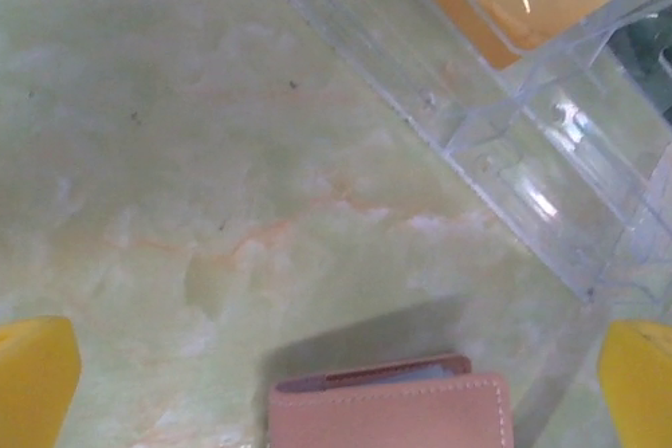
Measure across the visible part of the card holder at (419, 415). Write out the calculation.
Real span ≈ 7.6 cm
Opposite edges: (268, 412), (510, 412)
Apparent span = 510 - 268 = 242 px
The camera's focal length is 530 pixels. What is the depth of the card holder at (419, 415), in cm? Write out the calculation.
Depth = focal length × real span / apparent span = 530 × 7.6 / 242 = 16.6 cm
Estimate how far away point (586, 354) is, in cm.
22.7
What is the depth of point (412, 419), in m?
0.16
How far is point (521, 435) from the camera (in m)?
0.21
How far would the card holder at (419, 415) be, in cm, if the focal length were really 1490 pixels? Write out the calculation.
Depth = focal length × real span / apparent span = 1490 × 7.6 / 242 = 46.8 cm
